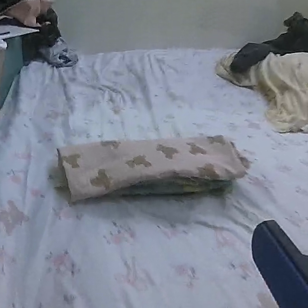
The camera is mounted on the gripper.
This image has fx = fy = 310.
What depth does the camera see the surface at (259, 156) at? -> 72.1 cm
Do you think the pants at pixel (149, 169) or the bed sheet at pixel (119, 303) is closer to the camera? -> The bed sheet
The surface at (5, 64) or the surface at (114, 249): which one is farther away from the camera? -> The surface at (5, 64)
whether the surface at (94, 93) is farther from the viewer than the surface at (231, 16) -> No
What's the depth to the surface at (151, 25)? -> 153.9 cm
